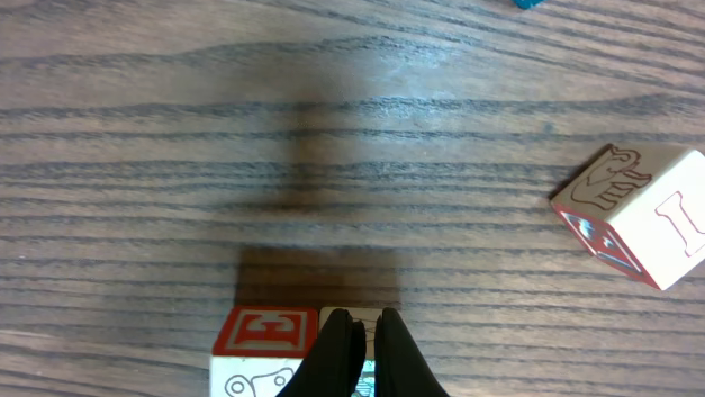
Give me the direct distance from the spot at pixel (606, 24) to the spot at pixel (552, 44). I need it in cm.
Around 1.9cm, point to point.
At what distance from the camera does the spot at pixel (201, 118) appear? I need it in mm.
The depth is 117mm.
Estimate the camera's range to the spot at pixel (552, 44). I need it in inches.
It's about 4.7in away.
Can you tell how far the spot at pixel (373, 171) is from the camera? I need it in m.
Somewhere near 0.123m.
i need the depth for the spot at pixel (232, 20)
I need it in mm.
112mm or so.
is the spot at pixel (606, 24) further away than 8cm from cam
yes
